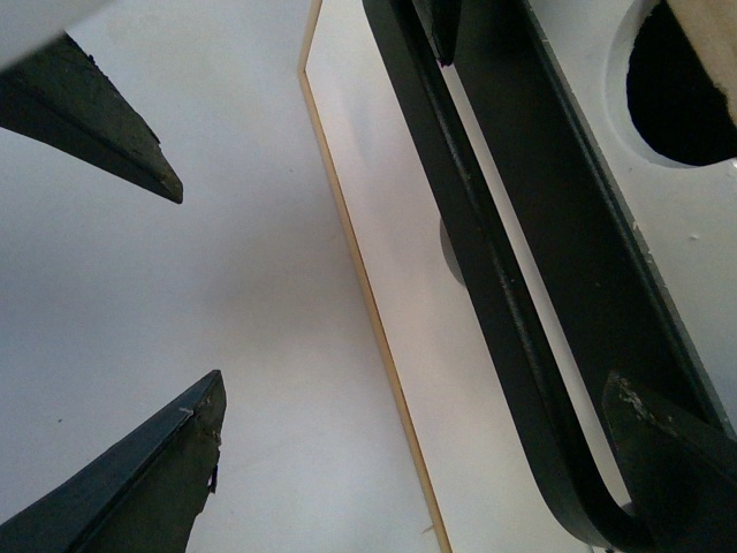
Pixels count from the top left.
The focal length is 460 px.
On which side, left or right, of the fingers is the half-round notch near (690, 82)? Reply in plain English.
Right, that's it.

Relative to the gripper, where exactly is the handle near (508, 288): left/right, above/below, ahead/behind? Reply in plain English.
That's 0.8 inches right, 0.9 inches up and 0.2 inches forward.

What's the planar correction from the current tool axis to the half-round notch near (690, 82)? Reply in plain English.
Aligning the claw with the half-round notch near (690, 82) in the tool frame takes 2.1 inches right and 2.3 inches up.

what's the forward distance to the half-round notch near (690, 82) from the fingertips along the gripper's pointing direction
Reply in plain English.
0.8 inches forward.

